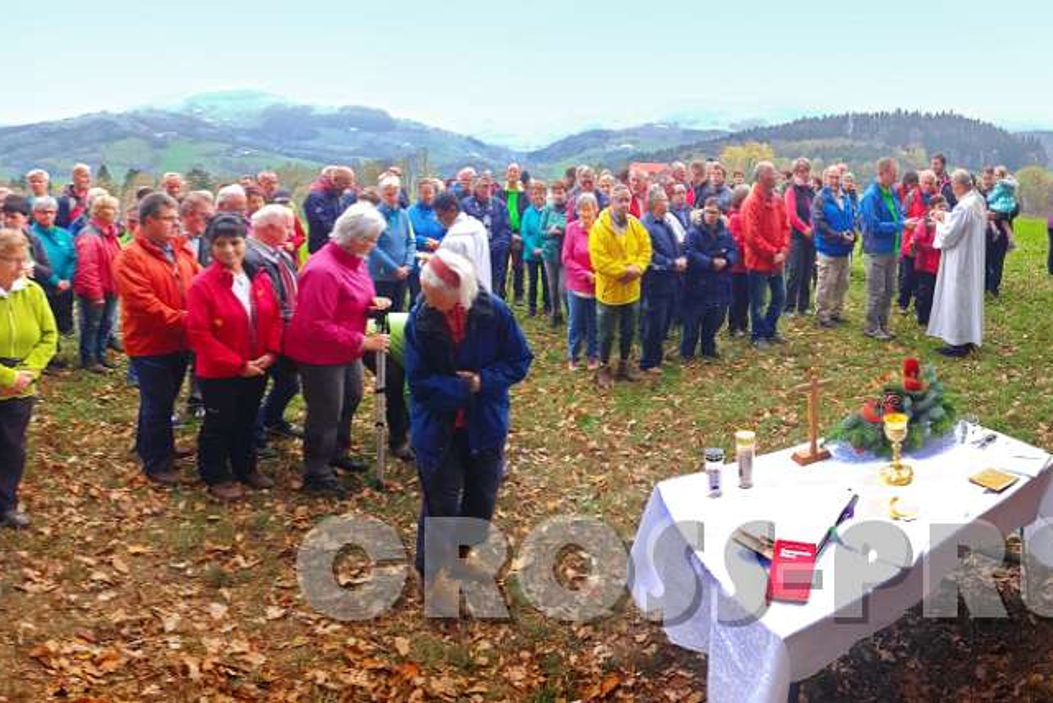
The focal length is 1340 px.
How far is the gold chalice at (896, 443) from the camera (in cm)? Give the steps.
Edge pixels: (898, 412), (897, 487)
True size ≈ 36.9 cm
Size in pixels = sqrt((898 - 897)^2 + (487 - 412)^2) = 75 px
Distance from the camera = focal length * true size / size in pixels = 1340 * 36.9 / 75 = 659.3 cm
